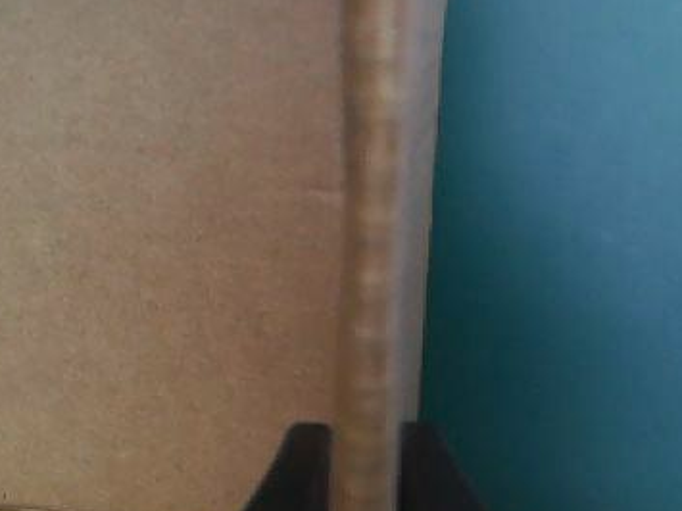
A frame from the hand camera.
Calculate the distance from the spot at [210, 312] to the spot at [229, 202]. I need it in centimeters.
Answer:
Roughly 2 cm.
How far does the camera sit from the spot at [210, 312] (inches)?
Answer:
It's roughly 7 in from the lens.
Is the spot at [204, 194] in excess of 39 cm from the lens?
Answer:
No
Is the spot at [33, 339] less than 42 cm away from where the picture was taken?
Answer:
Yes
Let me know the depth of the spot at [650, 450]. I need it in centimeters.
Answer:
24 cm, roughly.
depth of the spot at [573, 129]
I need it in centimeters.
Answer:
I'd estimate 25 cm.
